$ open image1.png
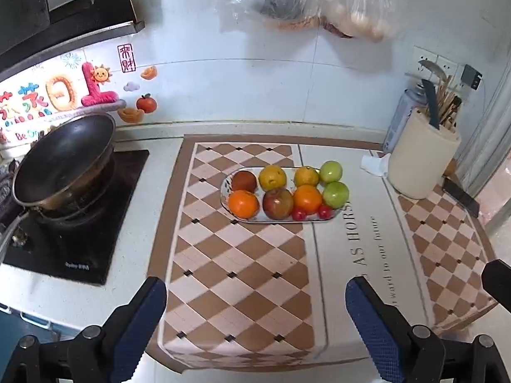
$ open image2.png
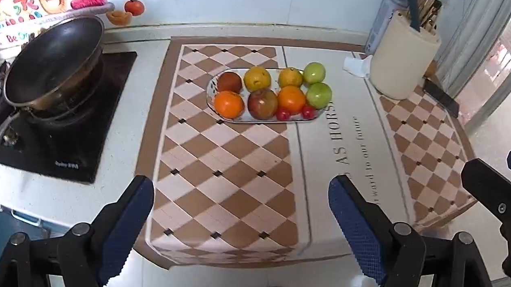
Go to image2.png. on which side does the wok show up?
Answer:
left
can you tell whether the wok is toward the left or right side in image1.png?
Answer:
left
